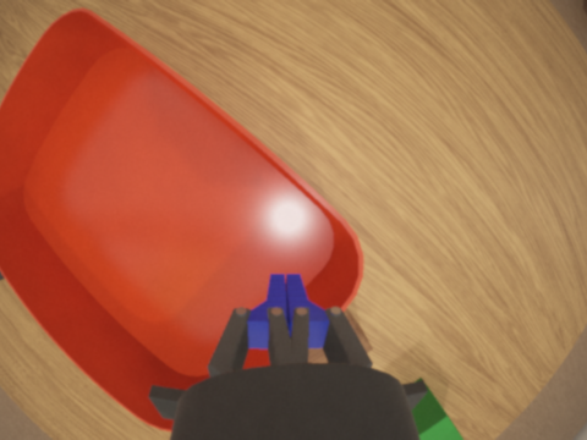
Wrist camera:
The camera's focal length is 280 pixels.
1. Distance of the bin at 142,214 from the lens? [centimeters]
21.1 cm or so.
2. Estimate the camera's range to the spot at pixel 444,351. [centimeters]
It's 24.4 cm away.
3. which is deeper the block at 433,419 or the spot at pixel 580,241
The spot at pixel 580,241 lies farther out.
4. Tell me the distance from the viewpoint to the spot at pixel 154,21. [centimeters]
19.2 cm, roughly.
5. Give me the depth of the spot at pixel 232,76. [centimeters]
The camera is 20.4 cm from the spot at pixel 232,76.
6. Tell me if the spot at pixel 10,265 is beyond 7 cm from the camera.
yes
